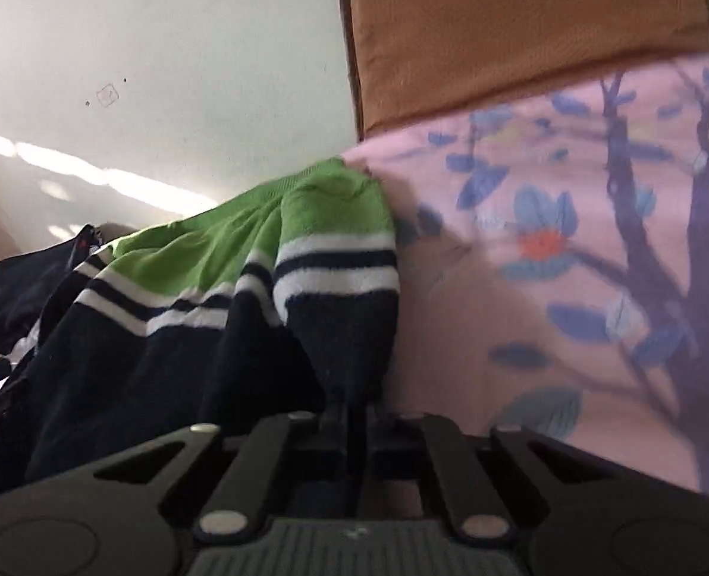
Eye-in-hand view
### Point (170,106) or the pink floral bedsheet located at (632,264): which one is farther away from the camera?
Point (170,106).

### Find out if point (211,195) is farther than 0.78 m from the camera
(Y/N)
N.

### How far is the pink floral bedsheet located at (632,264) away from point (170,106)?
Approximately 0.419 m.

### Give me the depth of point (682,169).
Approximately 0.167 m.

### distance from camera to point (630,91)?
Approximately 0.250 m.

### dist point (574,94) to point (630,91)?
Approximately 0.046 m.

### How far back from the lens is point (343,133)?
Approximately 0.390 m.

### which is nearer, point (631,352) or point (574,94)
Point (631,352).

